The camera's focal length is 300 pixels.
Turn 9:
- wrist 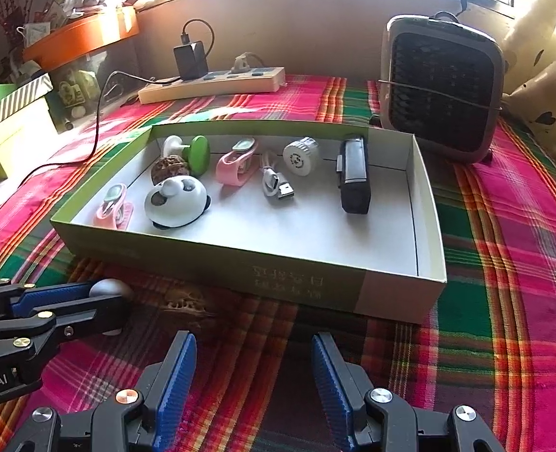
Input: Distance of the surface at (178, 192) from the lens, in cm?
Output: approx. 20 cm
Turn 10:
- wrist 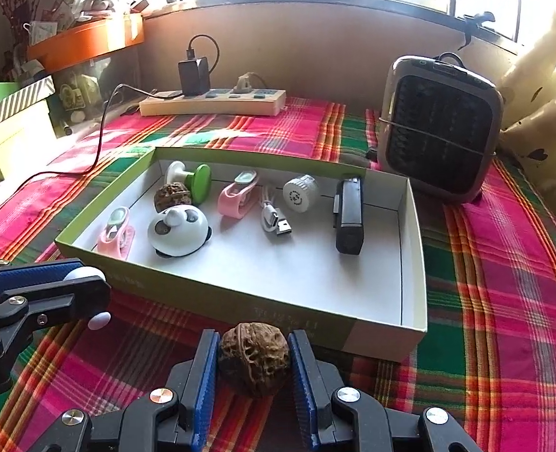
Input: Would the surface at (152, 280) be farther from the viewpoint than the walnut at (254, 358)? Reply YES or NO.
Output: YES
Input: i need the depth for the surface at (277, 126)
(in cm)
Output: approx. 40 cm
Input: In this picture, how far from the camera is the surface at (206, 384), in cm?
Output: approx. 8 cm
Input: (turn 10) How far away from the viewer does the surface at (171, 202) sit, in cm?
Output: approx. 22 cm
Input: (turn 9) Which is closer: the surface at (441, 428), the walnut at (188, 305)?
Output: the surface at (441, 428)
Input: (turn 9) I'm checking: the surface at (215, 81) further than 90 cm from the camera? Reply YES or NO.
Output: NO
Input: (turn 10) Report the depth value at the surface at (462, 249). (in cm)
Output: approx. 22 cm
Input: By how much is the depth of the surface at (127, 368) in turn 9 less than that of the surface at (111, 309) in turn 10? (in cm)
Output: 5 cm
